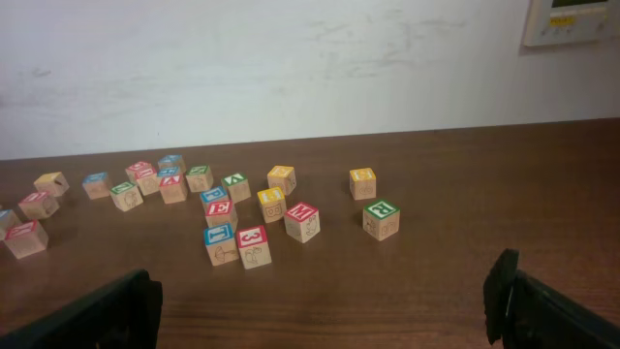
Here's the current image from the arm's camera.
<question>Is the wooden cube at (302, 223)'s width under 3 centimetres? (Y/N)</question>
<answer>N</answer>
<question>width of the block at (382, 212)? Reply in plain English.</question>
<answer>4.6 centimetres wide.</answer>
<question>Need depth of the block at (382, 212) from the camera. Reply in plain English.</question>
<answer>Its depth is about 35.0 centimetres.</answer>
